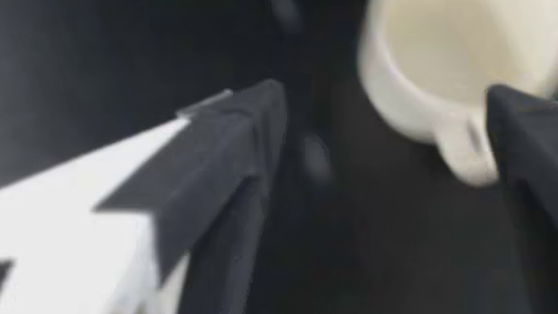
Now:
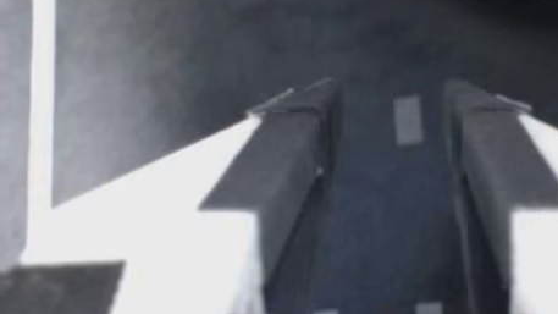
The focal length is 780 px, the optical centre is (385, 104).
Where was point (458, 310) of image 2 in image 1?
[340, 140]
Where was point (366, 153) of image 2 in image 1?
[252, 29]
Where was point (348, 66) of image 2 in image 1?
out of view
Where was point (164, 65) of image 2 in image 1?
out of view
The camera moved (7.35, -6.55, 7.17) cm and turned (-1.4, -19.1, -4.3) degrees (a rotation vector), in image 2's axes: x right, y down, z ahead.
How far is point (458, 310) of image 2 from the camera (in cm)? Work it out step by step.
Same point in image 1: (340, 140)
Lens distortion: small
With the camera's turn undone = (340, 140) rotated by (1.4, 19.1, 4.3) degrees = (603, 128)
Parallax in y = 128 - 310 = -182 px
Pixels from centre = 128 - 104 = 24 px
Depth = (focal length * move down - pixels from centre * move ahead) / parallax = (780 * (-6.55) - 24 * 7.17) / (-182) = (-5109 - 172.08) / (-182) = -5281.08 / (-182) = 29.0 cm
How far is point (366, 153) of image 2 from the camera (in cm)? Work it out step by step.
Same point in image 1: (252, 29)
Lens distortion: small
With the camera's turn undone = (252, 29) rotated by (1.4, 19.1, 4.3) degrees = (521, 10)
Parallax in x = 521 - 366 = 155 px
Pixels from centre = 521 - 385 = 136 px
Depth = (focal length * move right - pixels from centre * move ahead) / parallax = (780 * 7.35 - 136 * 7.17) / 155 = (5733 - 975.12) / 155 = 4757.88 / 155 = 30.7 cm
